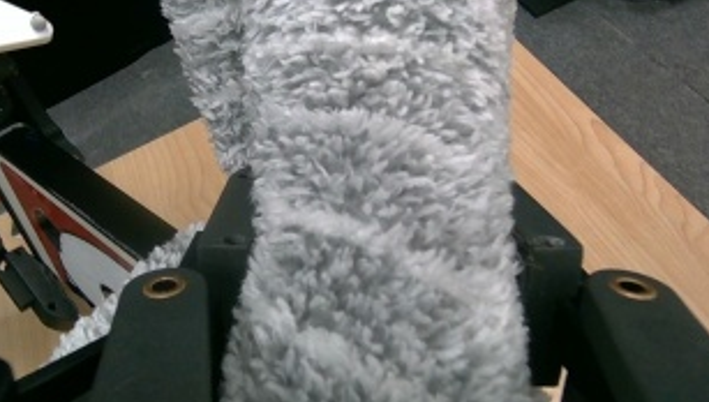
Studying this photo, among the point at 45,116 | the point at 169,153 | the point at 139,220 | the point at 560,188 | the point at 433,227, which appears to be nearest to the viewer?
the point at 433,227

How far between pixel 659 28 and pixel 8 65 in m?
1.523

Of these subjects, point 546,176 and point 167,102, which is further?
point 167,102

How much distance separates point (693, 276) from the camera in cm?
39.0

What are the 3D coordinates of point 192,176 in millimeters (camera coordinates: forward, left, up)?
(479, 157, 24)

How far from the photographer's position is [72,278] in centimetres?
18.4

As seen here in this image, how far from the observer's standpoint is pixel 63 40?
1124 mm

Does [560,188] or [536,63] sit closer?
[560,188]

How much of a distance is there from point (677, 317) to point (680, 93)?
1.401 meters

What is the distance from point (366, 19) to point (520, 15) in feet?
4.944

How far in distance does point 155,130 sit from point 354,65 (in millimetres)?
1268

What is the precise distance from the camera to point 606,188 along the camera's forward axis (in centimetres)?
43.1

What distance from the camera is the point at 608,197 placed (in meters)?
0.426

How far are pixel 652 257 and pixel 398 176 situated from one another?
0.404m

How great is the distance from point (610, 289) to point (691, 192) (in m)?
1.241

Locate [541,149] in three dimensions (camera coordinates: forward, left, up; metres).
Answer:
(0.455, -0.166, 0.047)

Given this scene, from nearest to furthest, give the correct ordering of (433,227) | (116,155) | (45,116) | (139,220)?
(433,227) < (139,220) < (45,116) < (116,155)

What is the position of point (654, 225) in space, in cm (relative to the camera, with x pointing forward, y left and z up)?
(41.1, -23.7, -1.9)

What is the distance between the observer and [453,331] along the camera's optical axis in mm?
64

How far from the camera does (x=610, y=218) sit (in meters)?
0.418

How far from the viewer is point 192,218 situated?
456mm

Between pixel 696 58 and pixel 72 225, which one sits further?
pixel 696 58

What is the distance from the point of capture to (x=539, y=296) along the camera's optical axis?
7.7 centimetres
